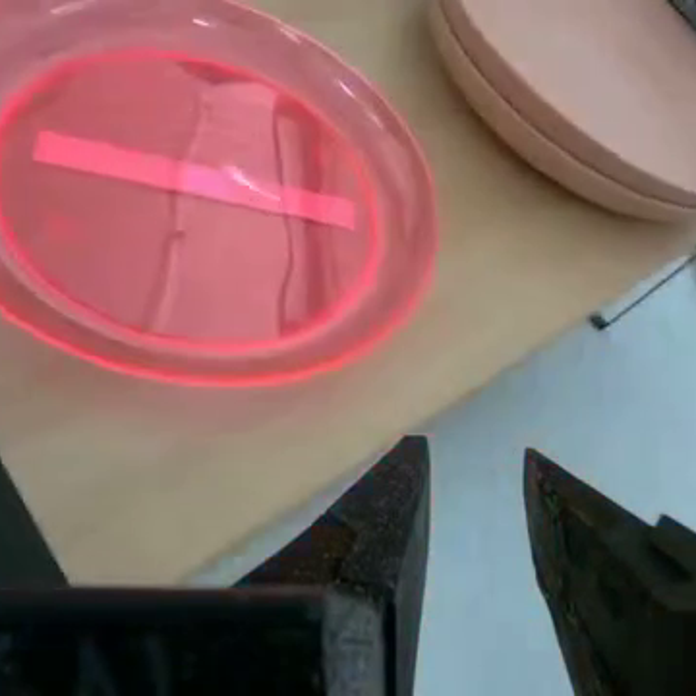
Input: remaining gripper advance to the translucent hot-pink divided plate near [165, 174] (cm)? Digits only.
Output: 10.2
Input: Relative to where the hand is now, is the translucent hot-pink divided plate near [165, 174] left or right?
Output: left
